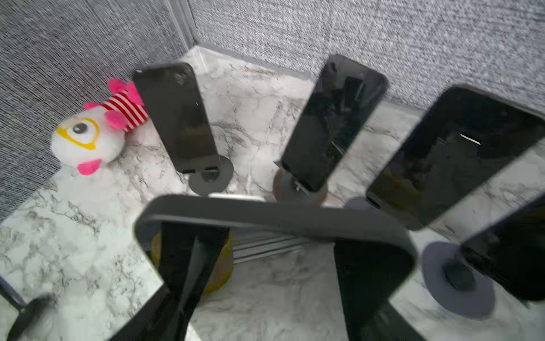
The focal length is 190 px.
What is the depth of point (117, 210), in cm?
34.1
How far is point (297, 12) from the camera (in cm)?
40.6
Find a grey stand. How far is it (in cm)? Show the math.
Pixel: (207, 182)
Opposite edges: (193, 191), (232, 165)
Span in pixels = √((232 − 193)² + (191 − 165)²) = 47 px
Real span ≈ 8.2 cm
Distance = focal length × real span / span in pixels = 190 × 8.2 / 47 = 33.1 cm
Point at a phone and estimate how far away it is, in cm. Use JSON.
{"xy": [350, 87], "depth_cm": 19.6}
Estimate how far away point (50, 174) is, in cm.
44.3
